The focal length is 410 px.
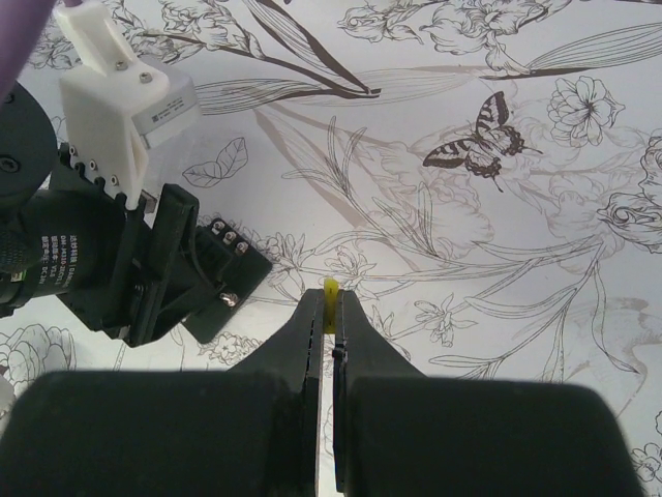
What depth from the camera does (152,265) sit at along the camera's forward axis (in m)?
0.23

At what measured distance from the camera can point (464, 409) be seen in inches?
1.28

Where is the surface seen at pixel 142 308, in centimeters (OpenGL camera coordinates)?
(-11.2, -3.3, -23.7)

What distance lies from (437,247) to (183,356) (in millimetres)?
224

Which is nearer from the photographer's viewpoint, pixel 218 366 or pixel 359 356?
pixel 359 356

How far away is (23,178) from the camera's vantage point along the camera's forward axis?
6.86 inches

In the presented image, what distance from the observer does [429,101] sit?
35.1cm

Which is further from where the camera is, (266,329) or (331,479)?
(266,329)

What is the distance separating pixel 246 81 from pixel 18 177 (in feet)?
0.85

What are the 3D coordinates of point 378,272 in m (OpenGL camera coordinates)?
(0.035, -0.017, -0.322)

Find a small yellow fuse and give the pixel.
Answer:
(330, 289)

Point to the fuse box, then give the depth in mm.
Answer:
(227, 282), 322 mm

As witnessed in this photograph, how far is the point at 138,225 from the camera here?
218 mm

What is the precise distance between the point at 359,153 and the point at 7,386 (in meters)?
0.33

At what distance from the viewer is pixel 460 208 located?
0.32 m

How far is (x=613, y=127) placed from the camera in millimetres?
318

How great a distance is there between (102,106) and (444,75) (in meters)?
0.28

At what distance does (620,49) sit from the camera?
33.3 centimetres

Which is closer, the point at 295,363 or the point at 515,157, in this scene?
the point at 295,363
